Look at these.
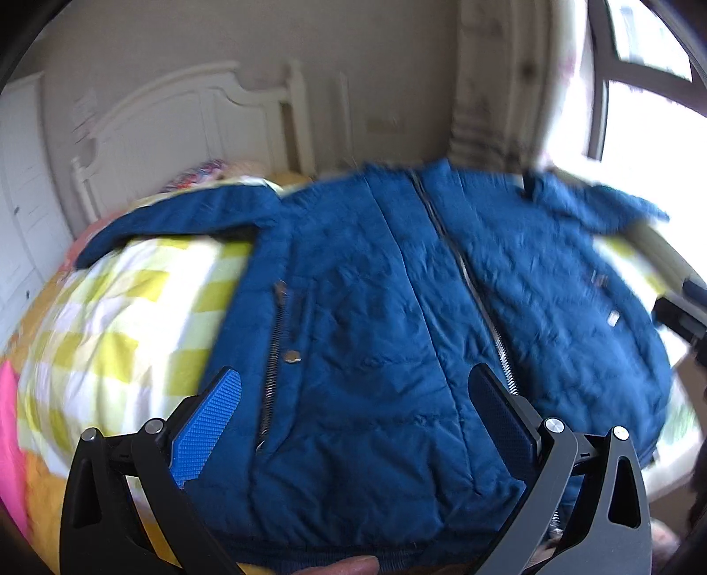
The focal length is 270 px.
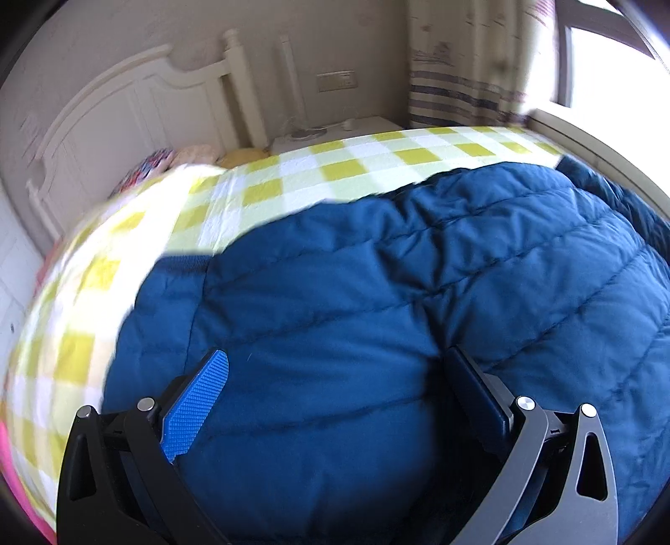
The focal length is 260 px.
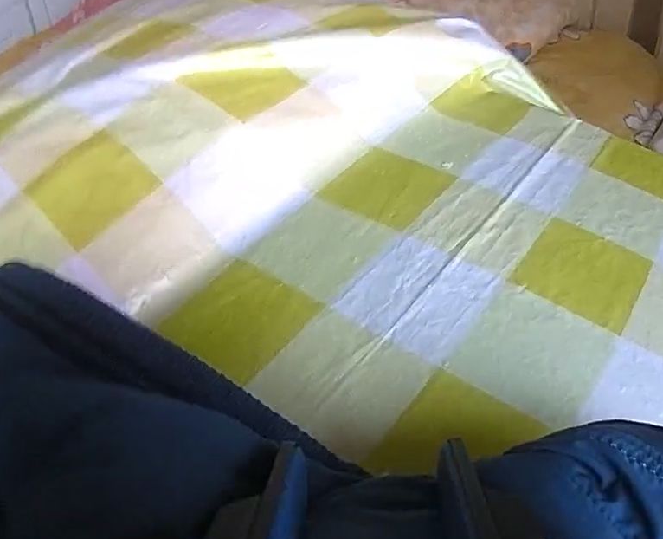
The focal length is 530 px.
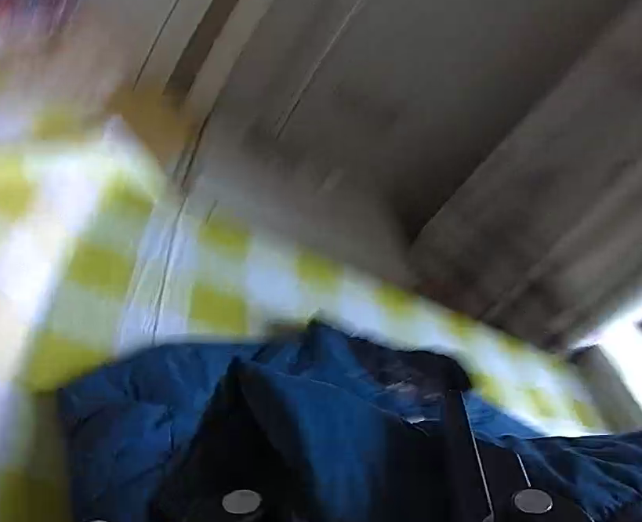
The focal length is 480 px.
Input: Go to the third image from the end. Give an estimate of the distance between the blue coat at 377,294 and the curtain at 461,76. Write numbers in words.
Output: Ninety-three centimetres.
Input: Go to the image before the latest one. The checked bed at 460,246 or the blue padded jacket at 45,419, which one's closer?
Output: The blue padded jacket.
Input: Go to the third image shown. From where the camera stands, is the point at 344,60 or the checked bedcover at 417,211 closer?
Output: The checked bedcover at 417,211.
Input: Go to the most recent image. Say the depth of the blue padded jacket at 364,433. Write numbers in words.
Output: Eleven centimetres.
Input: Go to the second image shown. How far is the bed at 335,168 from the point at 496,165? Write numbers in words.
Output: Twenty-two centimetres.
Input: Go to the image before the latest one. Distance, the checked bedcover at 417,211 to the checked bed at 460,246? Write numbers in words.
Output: Three centimetres.
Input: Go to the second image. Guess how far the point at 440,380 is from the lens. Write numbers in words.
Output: Ten centimetres.
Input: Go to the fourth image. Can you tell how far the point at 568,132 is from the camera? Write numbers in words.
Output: Ninety-four centimetres.
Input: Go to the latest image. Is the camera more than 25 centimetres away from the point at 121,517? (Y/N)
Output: N.
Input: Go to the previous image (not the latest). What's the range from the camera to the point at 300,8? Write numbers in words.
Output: Thirty-five centimetres.
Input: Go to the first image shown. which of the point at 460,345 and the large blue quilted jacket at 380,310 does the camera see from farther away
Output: The large blue quilted jacket at 380,310.
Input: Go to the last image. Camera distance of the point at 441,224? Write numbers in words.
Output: One hundred eleven centimetres.
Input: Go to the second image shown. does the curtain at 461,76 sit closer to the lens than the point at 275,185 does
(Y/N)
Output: N.
